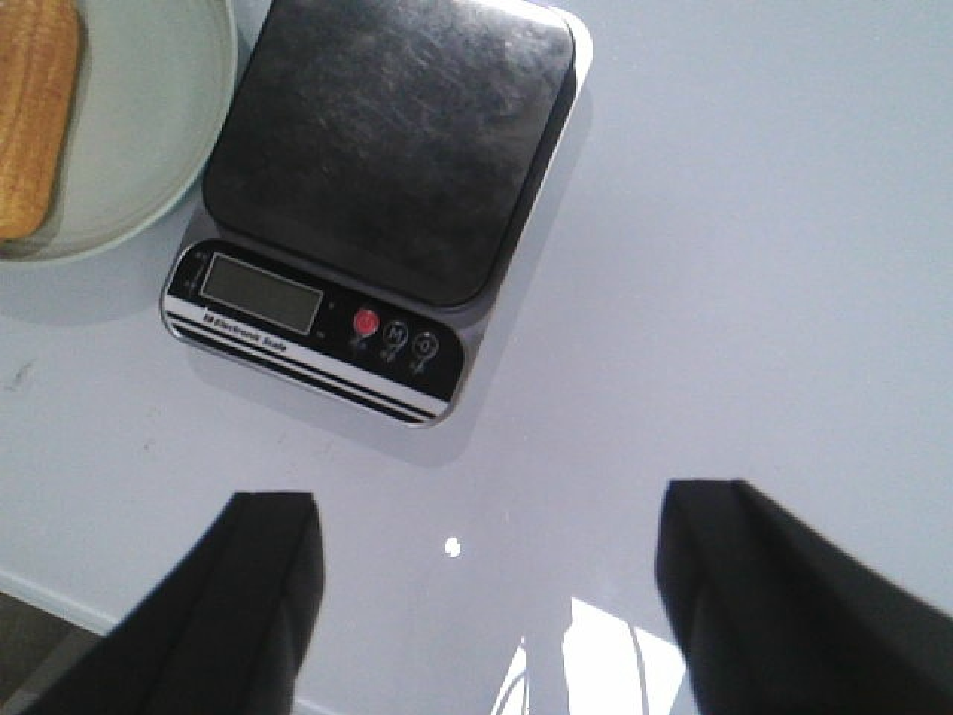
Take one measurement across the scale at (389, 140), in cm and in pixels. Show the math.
True size ≈ 14.0 cm
Edges: (227, 119), (520, 233)
Size in the image = √((520 − 227)² + (233 − 119)²) = 314 px
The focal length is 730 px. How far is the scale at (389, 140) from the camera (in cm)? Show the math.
Distance = focal length × true size / size in the image = 730 × 14.0 / 314 = 32.5 cm
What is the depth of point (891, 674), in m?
0.071
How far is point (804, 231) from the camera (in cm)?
34.8
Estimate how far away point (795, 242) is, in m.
0.348
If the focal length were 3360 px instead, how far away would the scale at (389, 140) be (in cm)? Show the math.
Distance = focal length × true size / size in the image = 3360 × 14.0 / 314 = 149.8 cm
